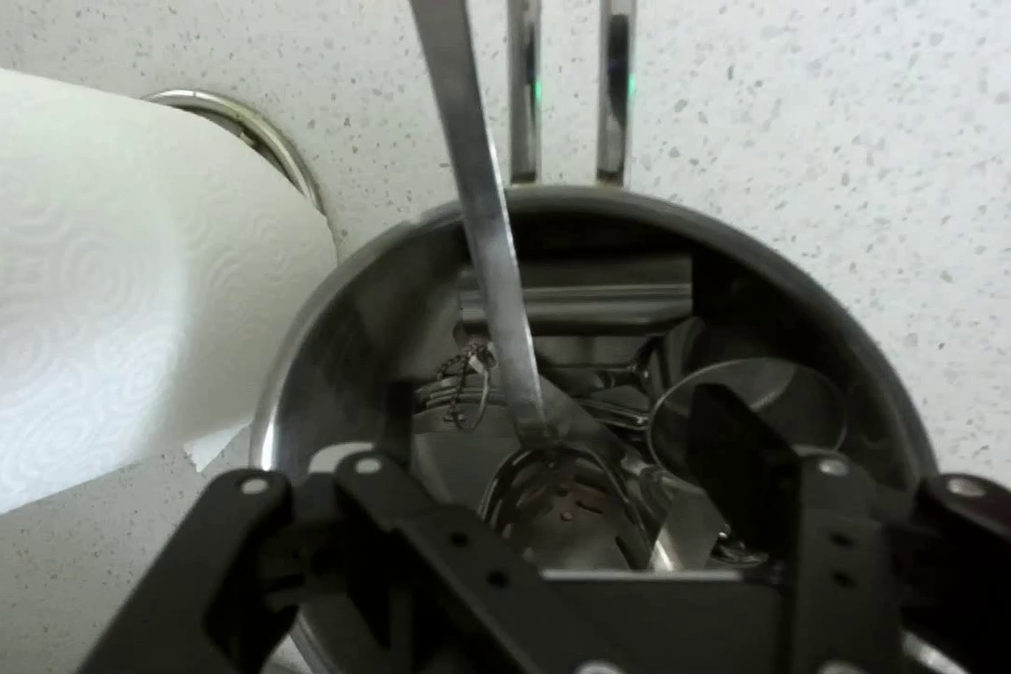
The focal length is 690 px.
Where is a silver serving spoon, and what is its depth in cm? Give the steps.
Location: (490, 234)
Edges: (463, 223), (507, 213)
Size in the image = √((507 - 463)² + (223 - 213)²) = 45 px
Physical size ≈ 1.0 cm
Depth = focal length × physical size / size in the image = 690 × 1.0 / 45 = 15.3 cm
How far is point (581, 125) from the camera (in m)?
0.253
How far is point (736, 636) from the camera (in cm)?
8.6
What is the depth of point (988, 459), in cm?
22.8
